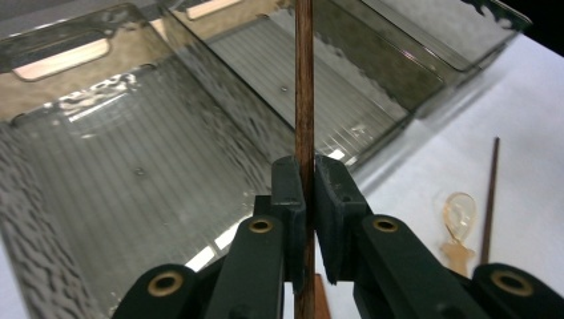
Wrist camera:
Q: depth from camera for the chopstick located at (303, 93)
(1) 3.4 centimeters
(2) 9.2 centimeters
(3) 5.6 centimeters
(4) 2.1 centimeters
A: 2
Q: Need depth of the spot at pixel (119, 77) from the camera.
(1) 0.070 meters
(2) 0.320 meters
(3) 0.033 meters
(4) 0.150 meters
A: 2
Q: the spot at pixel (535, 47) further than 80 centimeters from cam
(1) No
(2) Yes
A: 1
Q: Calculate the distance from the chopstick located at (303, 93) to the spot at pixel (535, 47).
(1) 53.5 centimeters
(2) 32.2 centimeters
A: 1
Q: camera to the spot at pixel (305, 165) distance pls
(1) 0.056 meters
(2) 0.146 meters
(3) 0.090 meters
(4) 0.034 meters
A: 3
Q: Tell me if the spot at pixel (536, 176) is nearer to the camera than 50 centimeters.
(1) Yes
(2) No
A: 1
